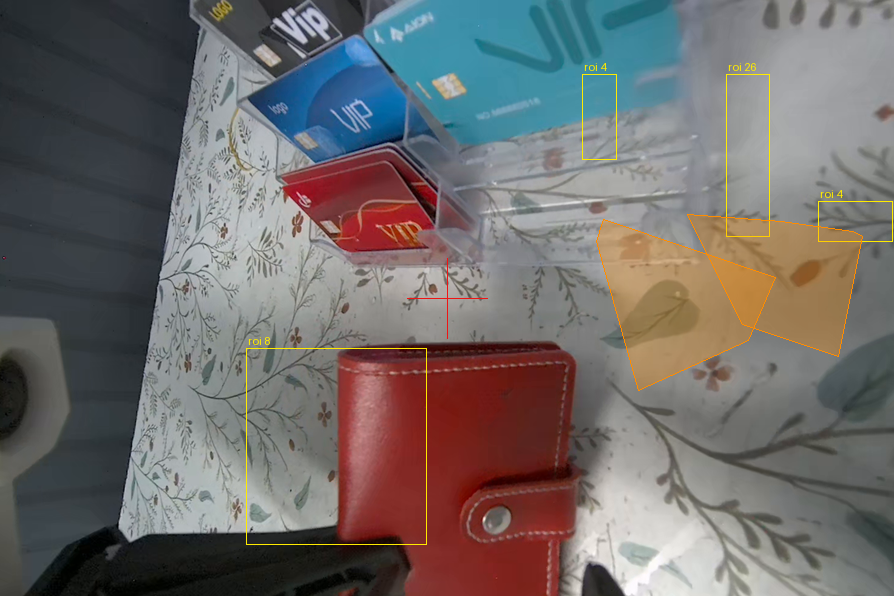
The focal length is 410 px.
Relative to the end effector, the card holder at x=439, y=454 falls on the left.
